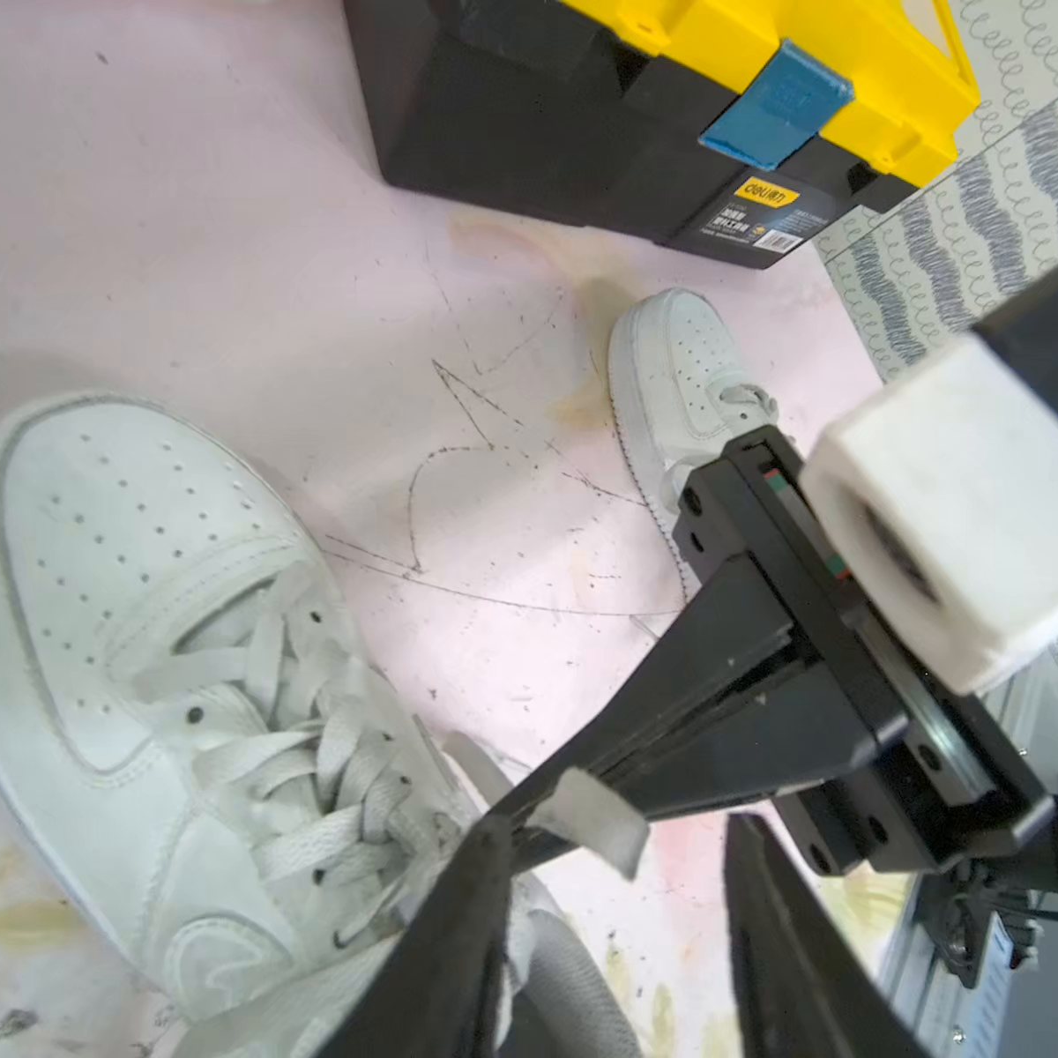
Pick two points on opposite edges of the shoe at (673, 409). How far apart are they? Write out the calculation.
Real size ≈ 8.1 cm
Opposite edges: (621, 444), (741, 364)
Size in the image = sqrt((741 - 621)^2 + (444 - 364)^2) = 144 px
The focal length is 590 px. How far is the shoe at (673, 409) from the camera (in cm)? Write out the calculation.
Depth = focal length * real size / size in the image = 590 * 8.1 / 144 = 33.2 cm
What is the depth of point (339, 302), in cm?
27.6
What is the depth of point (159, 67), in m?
0.253
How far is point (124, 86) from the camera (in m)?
0.243
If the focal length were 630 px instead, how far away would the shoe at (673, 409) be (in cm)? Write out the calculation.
Depth = focal length * real size / size in the image = 630 * 8.1 / 144 = 35.4 cm
